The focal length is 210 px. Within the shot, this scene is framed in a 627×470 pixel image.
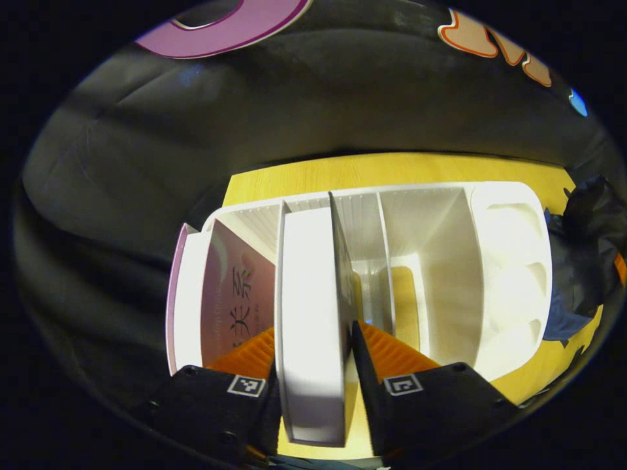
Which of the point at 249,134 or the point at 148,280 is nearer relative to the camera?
the point at 249,134

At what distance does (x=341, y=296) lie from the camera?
10.7cm

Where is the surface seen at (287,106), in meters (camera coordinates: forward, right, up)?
(0.262, -0.042, 0.224)

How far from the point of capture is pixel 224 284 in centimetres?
12.1

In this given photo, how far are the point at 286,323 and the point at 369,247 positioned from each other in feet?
0.664

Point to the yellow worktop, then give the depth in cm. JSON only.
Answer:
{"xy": [360, 171], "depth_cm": 38.3}

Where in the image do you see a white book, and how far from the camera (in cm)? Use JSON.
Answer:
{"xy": [309, 313], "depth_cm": 9.5}

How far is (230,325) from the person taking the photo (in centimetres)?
11.5

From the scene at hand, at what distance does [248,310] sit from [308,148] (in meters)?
0.336

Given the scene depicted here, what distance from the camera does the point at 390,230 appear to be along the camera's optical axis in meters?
0.241

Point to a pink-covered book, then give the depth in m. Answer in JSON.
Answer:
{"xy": [233, 294], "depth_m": 0.128}

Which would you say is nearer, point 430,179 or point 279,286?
point 279,286

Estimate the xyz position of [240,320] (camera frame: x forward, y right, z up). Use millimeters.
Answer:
(127, -51, -66)

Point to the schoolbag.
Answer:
[582, 262]

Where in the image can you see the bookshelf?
[510,262]

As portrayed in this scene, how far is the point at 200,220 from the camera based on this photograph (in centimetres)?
46.2

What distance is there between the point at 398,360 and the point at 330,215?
3.86 inches

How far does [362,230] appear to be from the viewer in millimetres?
234

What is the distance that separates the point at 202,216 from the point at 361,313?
1.401 feet

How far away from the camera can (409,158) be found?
0.386 m

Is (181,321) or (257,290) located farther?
(257,290)

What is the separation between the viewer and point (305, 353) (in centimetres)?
8.4
